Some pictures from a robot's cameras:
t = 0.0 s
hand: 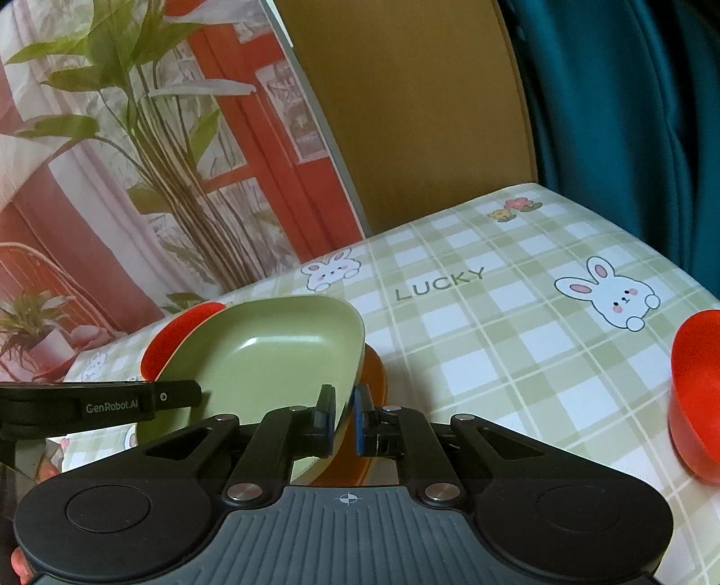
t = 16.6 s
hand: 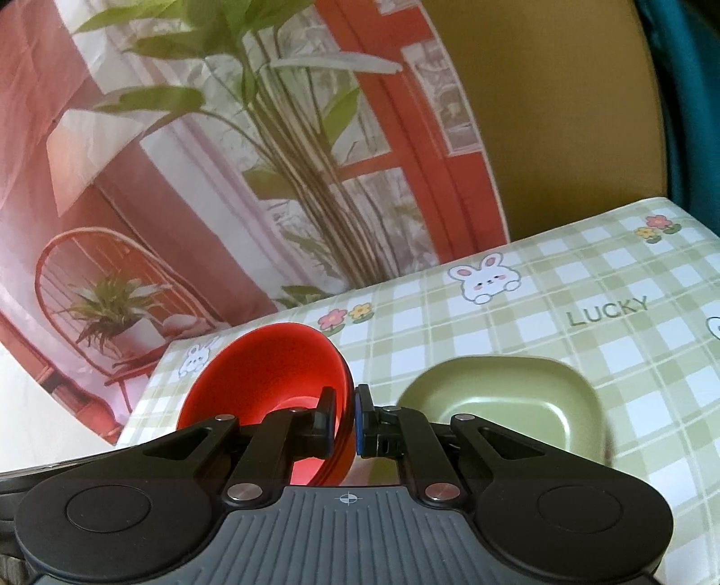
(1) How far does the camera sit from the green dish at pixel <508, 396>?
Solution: 23.2 cm
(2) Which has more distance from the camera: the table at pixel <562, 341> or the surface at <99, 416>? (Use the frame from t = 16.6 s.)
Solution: the surface at <99, 416>
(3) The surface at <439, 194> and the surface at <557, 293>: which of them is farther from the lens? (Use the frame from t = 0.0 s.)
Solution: the surface at <439, 194>
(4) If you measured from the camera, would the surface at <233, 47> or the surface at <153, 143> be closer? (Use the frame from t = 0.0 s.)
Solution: the surface at <233, 47>
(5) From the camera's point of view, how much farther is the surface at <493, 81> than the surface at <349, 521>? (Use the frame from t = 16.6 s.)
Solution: 25.7 cm
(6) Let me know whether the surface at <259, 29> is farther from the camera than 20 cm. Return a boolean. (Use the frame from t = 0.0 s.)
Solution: true
